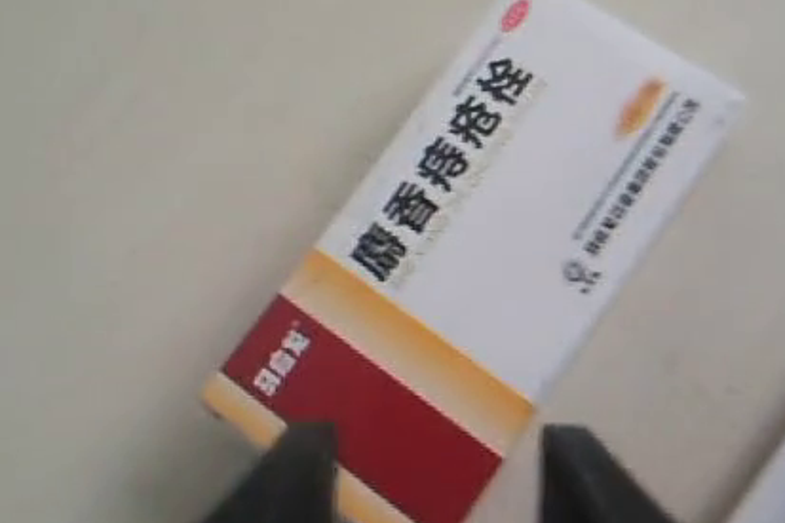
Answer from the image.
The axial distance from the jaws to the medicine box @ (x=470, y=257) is 0.069 meters.
